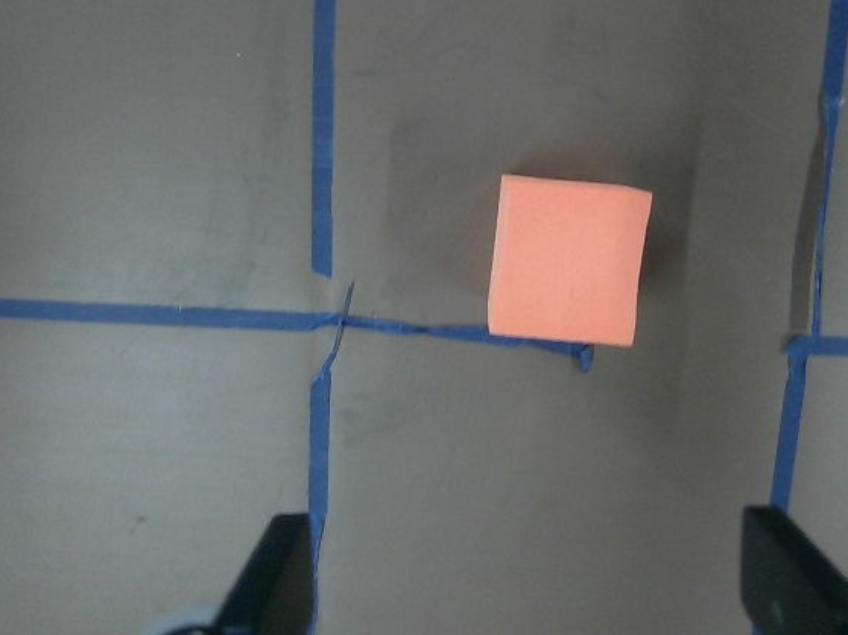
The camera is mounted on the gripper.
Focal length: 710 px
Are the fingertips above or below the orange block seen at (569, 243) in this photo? In the photo, the fingertips are below the orange block seen at (569, 243).
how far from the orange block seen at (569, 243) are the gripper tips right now The gap is 142 mm.
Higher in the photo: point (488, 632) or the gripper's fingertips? In the photo, the gripper's fingertips appear higher than point (488, 632).
